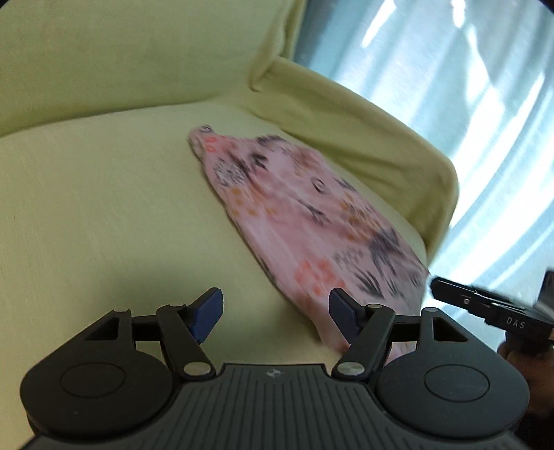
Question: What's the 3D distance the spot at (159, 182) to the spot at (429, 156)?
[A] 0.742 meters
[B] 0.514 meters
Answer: [B]

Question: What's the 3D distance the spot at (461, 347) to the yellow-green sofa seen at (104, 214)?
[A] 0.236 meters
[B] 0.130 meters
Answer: [A]

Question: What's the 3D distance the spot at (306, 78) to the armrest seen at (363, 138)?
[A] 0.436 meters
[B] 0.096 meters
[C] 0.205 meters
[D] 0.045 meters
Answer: [C]

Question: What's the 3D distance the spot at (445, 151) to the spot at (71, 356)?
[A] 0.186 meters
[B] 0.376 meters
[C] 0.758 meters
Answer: [C]

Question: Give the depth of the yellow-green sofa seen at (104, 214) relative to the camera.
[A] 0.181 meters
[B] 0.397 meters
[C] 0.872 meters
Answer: [A]

